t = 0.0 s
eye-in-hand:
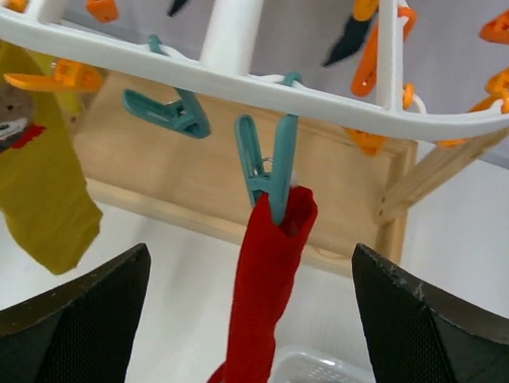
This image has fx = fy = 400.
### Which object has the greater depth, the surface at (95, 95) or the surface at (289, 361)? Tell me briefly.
The surface at (95, 95) is further.

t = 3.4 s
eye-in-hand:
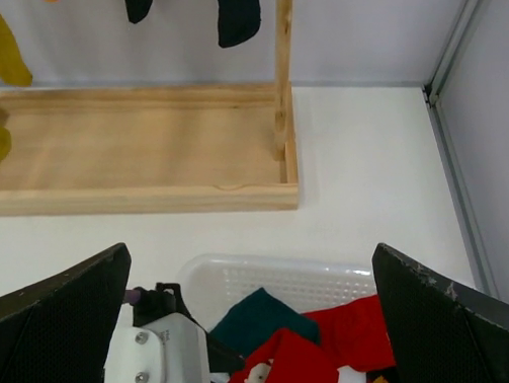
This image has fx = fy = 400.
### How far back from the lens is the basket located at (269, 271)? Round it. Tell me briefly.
I'd estimate 47 centimetres.

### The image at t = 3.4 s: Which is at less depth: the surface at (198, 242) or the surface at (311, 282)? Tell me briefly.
The surface at (311, 282) is in front.

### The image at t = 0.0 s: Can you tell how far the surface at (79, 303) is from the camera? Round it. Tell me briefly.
The camera is 9 centimetres from the surface at (79, 303).

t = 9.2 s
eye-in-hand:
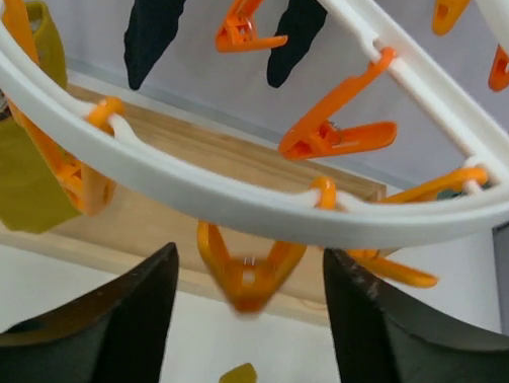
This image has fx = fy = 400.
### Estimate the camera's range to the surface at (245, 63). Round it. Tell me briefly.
Looks like 60 centimetres.

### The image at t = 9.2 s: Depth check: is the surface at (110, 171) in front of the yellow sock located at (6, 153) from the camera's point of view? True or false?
True

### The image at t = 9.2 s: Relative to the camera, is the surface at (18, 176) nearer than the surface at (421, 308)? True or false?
False

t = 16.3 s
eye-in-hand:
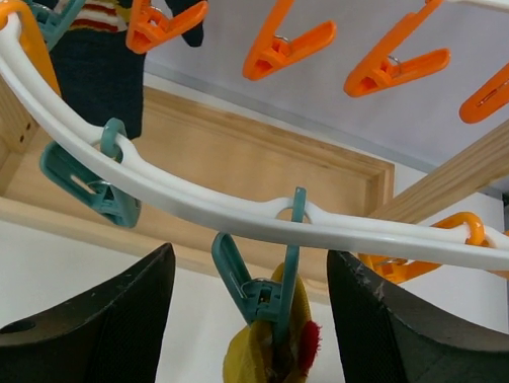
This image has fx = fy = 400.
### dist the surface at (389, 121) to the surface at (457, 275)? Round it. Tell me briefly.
It comes to 28 centimetres.

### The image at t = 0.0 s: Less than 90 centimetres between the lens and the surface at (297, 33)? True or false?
True

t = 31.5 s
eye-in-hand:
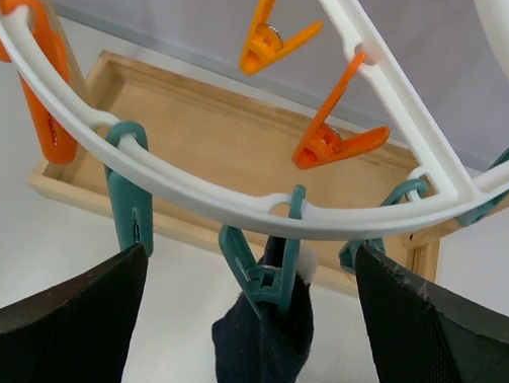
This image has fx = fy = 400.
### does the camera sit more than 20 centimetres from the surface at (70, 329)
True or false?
False

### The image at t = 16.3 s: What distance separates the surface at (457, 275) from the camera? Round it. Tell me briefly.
Around 65 centimetres.

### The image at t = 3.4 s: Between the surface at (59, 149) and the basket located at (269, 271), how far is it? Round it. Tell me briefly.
My estimate is 46 centimetres.

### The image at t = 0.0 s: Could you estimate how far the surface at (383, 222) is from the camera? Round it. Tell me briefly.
It's 61 centimetres away.

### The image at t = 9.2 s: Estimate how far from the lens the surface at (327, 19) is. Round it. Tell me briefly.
That's 51 centimetres.

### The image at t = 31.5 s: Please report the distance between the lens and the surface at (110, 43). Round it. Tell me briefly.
Approximately 68 centimetres.

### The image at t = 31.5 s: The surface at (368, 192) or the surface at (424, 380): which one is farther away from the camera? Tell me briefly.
The surface at (368, 192) lies farther out.

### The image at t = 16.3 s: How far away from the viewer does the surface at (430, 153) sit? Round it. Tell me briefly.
The depth is 72 centimetres.

